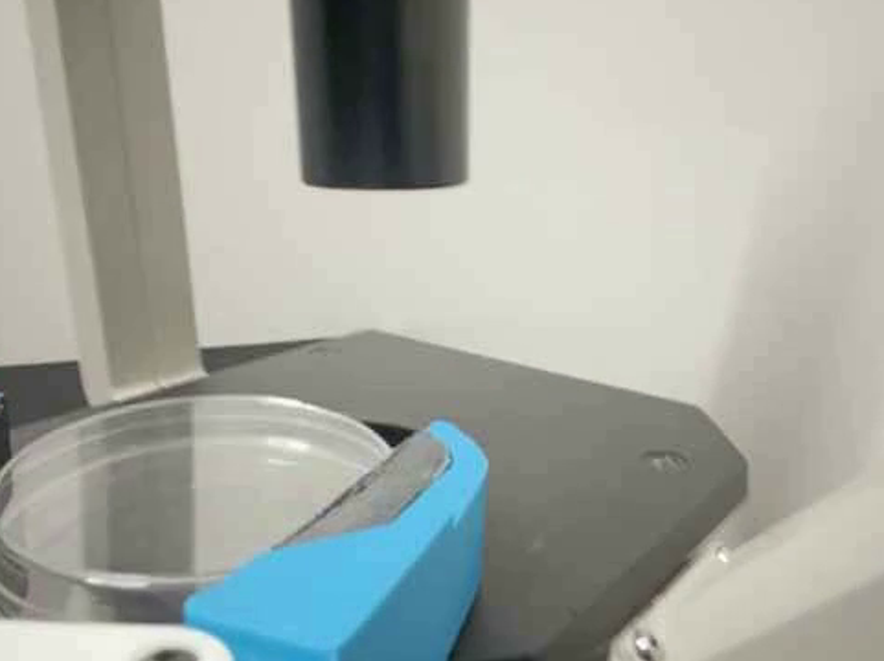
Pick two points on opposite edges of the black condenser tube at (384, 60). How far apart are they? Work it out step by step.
Actual span ≈ 4.3 cm
Endpoints: (294, 60), (467, 60)
Span in the image = 467 - 294 = 173 px
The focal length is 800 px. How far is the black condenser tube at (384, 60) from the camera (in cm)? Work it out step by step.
Depth = focal length × actual span / span in the image = 800 × 4.3 / 173 = 19.9 cm
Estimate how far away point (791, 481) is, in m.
0.388
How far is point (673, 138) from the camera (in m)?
0.379
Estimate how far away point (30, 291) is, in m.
0.887
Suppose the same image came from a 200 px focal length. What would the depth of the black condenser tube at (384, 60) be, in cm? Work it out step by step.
Depth = focal length × actual span / span in the image = 200 × 4.3 / 173 = 5.0 cm
